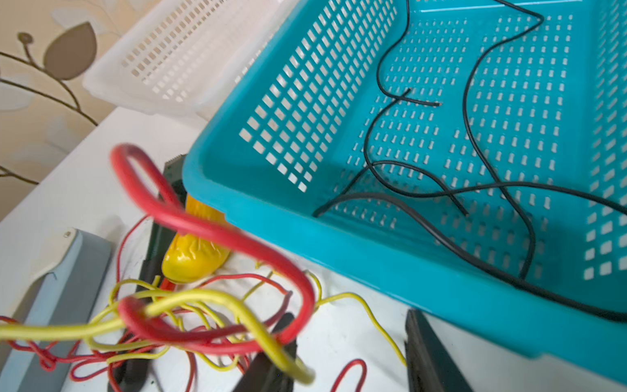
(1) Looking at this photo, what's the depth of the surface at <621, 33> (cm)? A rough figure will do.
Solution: 15
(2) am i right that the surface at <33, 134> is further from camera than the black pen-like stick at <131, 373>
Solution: yes
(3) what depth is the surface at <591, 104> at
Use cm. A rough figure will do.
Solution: 17
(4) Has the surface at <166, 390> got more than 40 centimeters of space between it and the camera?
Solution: no
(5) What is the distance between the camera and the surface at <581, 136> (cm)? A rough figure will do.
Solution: 17
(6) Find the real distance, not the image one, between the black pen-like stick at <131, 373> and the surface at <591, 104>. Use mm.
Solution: 402
